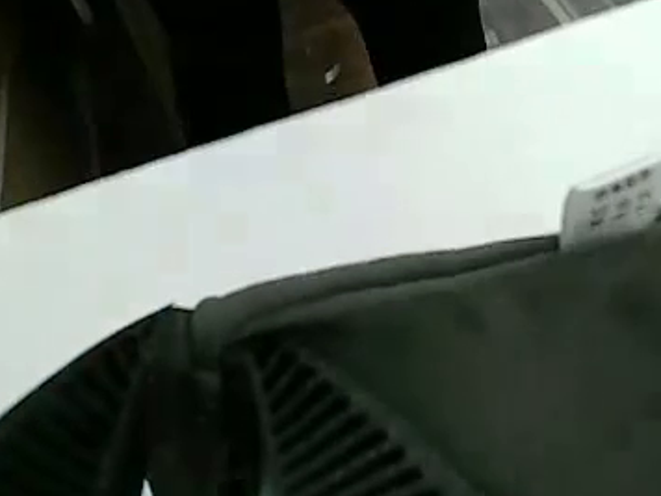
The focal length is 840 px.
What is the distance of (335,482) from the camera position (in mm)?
95

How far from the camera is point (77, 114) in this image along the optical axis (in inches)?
78.77

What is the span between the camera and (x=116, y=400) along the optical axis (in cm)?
10.8

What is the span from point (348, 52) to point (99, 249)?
1.134 meters

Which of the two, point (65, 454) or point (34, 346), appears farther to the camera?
point (34, 346)

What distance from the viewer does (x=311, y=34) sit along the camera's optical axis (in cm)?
156.9

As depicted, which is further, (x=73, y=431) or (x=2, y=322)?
(x=2, y=322)

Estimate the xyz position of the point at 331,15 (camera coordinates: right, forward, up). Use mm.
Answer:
(2, 1556, 433)

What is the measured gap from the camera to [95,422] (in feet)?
0.339

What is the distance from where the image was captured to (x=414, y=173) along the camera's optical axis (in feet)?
1.817

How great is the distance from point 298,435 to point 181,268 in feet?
1.486

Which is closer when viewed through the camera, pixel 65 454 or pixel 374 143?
pixel 65 454

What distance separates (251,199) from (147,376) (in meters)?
0.459

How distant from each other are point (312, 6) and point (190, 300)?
3.643 ft

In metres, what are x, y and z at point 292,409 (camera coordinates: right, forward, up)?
(-0.005, 0.106, -0.020)

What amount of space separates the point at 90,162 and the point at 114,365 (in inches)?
73.58

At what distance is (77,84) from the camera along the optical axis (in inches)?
80.81

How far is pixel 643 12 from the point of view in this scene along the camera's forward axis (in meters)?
0.601

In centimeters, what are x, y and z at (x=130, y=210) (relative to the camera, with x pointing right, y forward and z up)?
(-14.2, 58.7, 2.6)

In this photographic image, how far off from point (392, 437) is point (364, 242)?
16.79 inches

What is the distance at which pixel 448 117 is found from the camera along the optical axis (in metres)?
0.577
